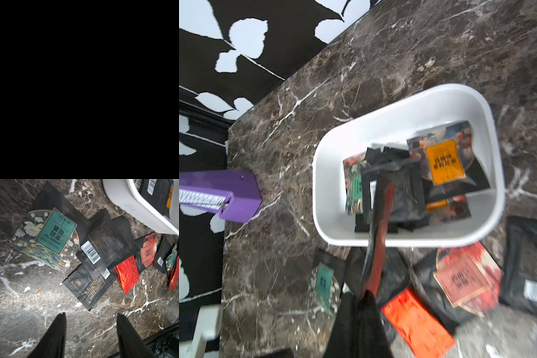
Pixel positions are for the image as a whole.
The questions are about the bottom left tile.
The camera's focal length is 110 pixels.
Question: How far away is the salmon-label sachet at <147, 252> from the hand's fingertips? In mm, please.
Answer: approx. 230 mm

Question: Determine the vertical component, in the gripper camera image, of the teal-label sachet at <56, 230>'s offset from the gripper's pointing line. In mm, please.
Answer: 51 mm up

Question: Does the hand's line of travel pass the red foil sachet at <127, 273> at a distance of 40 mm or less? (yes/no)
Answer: no

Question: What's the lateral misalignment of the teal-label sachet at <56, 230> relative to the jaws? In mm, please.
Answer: 52 mm left

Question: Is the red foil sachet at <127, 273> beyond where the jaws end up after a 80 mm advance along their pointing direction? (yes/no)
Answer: yes

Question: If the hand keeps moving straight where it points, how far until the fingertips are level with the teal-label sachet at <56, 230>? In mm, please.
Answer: approx. 87 mm

